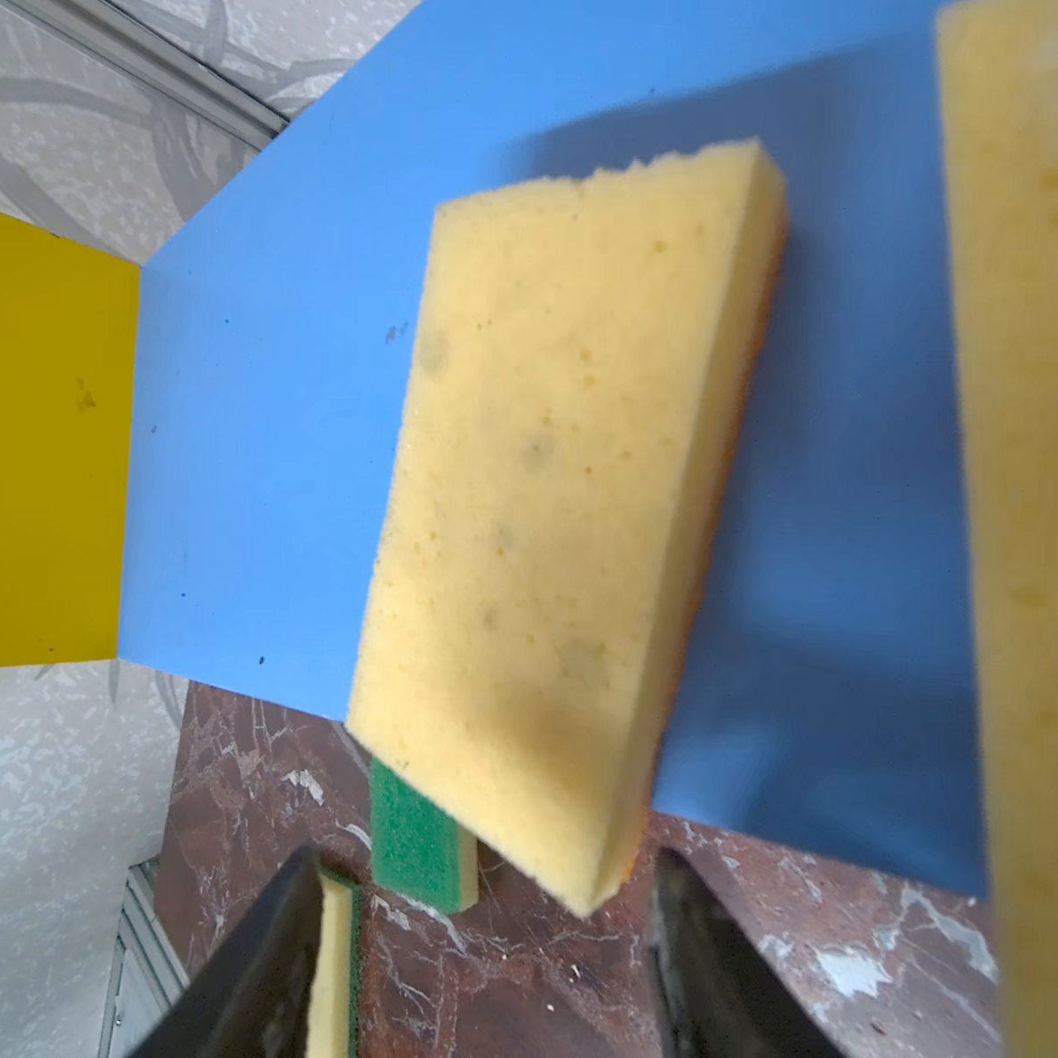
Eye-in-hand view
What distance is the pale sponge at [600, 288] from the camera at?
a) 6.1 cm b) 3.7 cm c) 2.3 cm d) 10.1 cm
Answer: d
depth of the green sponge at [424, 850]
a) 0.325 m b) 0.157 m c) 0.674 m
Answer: a
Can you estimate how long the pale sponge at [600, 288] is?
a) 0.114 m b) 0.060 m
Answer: a
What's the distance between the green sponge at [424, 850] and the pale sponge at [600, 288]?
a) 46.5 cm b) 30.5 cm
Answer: b
